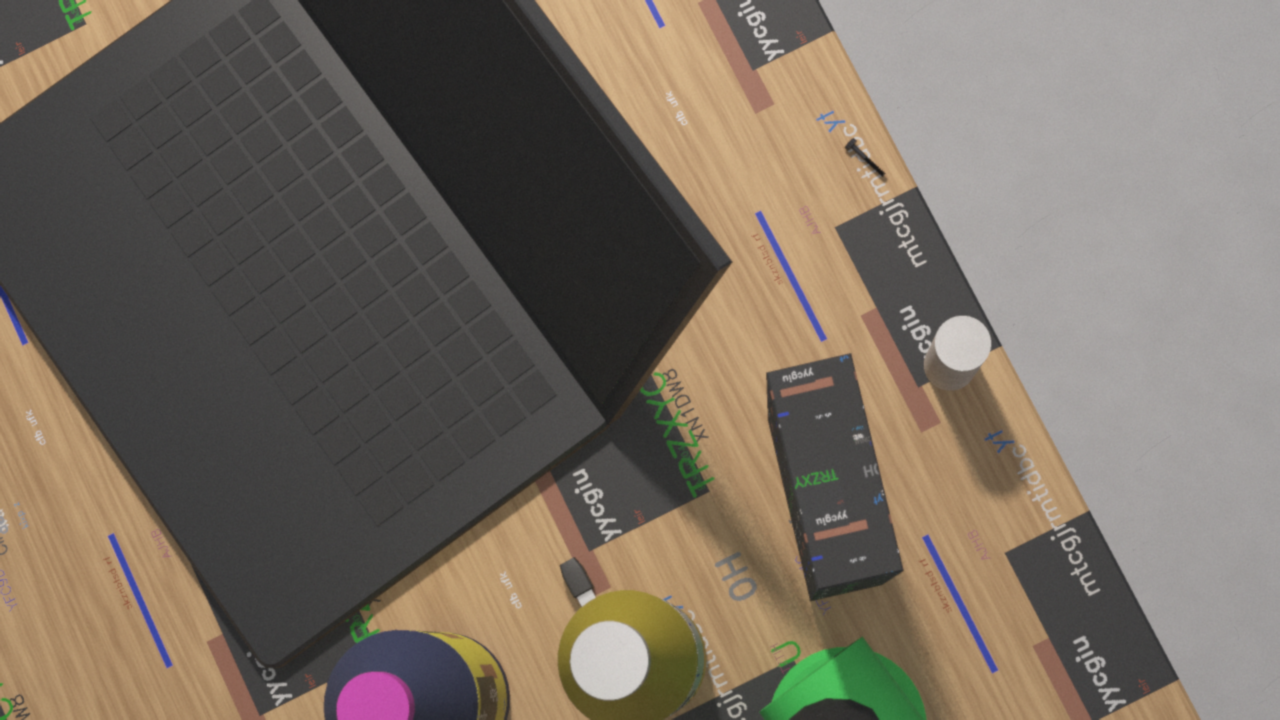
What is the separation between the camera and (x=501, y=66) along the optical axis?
3.003 feet

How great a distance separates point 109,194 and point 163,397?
0.111 metres

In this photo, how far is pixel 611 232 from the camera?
2.992 feet

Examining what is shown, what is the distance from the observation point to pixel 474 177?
1.001m

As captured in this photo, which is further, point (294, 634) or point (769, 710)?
point (294, 634)

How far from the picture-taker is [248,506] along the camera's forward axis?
1.032 metres

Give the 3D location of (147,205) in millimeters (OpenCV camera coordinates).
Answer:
(-254, -80, 1058)

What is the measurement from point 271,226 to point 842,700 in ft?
1.268

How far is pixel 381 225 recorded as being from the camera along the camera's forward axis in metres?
1.047

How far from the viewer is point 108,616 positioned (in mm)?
1041

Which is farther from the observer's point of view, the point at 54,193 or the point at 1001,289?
the point at 1001,289

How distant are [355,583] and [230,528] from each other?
7.0 cm

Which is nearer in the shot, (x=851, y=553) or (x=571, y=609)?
(x=851, y=553)

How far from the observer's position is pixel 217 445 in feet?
3.405

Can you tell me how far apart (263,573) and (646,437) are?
204 millimetres

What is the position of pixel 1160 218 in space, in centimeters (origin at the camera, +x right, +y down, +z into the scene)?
(49.7, -13.5, 195.6)

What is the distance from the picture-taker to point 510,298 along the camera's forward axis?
1.039 meters
